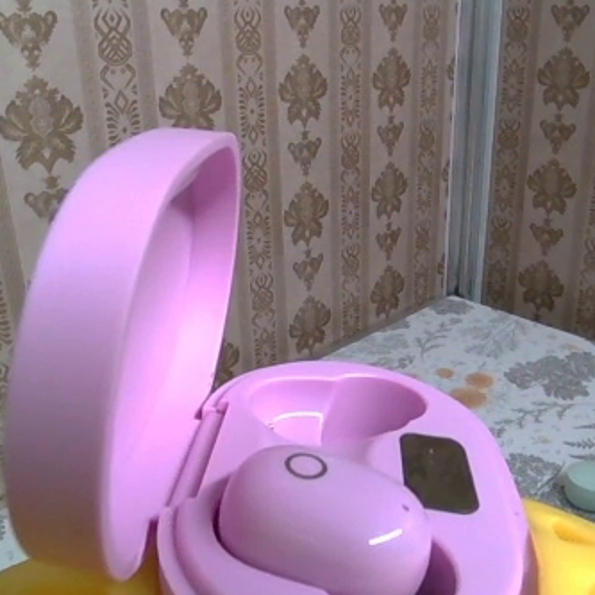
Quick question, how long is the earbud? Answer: 2.0 cm.
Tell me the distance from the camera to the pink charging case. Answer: 5.1 cm.
